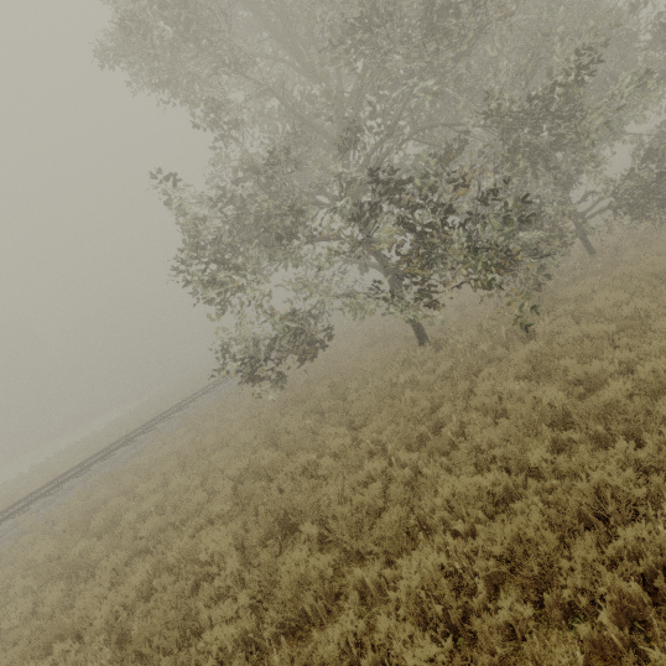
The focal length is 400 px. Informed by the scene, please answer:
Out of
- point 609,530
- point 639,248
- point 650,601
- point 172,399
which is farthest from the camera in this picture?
point 172,399

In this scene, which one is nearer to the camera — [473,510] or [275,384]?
[473,510]

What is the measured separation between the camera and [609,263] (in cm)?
1508

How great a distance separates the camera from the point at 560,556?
4.15 meters

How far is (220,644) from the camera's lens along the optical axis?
16.7 feet

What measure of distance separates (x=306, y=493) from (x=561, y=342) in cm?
684

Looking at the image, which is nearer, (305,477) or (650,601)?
(650,601)

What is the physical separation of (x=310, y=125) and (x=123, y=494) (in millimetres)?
13591

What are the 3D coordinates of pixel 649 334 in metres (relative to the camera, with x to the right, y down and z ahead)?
(6.07, 0.02, 7.85)

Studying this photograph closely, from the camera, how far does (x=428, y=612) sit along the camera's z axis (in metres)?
4.08

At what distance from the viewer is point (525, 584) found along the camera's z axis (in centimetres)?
456

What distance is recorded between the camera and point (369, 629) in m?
4.84

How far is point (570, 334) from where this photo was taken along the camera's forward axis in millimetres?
9338

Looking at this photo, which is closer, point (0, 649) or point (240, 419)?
point (0, 649)

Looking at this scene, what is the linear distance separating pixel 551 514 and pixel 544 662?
143 centimetres

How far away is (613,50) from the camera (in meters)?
13.5

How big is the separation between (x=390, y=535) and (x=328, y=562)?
1.23 m

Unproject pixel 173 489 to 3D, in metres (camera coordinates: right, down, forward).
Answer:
(-4.34, 4.22, 10.87)

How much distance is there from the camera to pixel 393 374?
12.2 meters

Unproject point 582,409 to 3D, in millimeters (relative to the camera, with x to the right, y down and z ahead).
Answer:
(3801, 1150, 6274)

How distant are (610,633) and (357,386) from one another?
9859 millimetres

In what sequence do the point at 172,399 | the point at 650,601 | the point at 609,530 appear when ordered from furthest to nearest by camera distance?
the point at 172,399
the point at 609,530
the point at 650,601
